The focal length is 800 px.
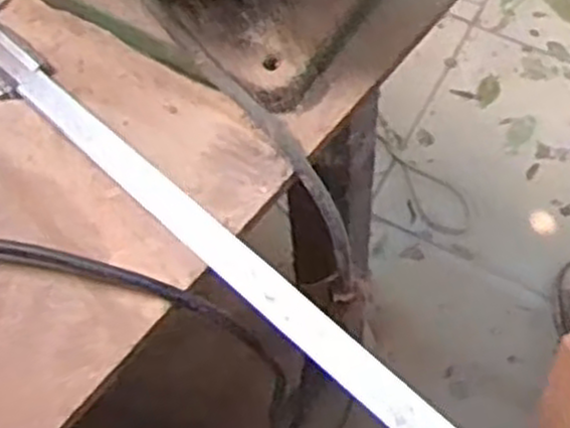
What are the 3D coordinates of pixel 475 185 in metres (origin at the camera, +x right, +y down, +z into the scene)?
(0.277, -0.043, 1.161)

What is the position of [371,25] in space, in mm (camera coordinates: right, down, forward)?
(46, -99, 411)

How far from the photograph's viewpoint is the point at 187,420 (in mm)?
1025

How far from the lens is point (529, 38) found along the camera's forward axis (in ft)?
4.253

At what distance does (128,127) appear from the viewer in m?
0.395

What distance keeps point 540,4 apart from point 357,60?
103.4cm

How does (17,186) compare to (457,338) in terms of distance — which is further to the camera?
(457,338)

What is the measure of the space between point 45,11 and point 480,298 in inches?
31.58

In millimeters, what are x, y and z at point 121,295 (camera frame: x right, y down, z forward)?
(-71, 34, 352)

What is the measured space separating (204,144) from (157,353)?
25.35 inches

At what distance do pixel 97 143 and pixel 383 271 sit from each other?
2.552ft

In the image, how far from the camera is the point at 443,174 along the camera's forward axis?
1176mm

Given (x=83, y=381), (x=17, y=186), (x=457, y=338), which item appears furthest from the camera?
(x=457, y=338)

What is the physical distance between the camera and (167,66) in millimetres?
414

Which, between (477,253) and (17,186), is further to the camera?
(477,253)

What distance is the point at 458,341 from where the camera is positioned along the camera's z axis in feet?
3.543

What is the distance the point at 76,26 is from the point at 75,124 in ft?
0.220

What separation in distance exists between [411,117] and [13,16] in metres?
0.869

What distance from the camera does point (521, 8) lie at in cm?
132.3

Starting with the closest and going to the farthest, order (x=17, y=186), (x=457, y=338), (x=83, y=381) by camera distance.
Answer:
(x=83, y=381)
(x=17, y=186)
(x=457, y=338)

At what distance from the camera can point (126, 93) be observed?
406mm

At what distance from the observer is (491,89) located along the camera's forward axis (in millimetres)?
1254
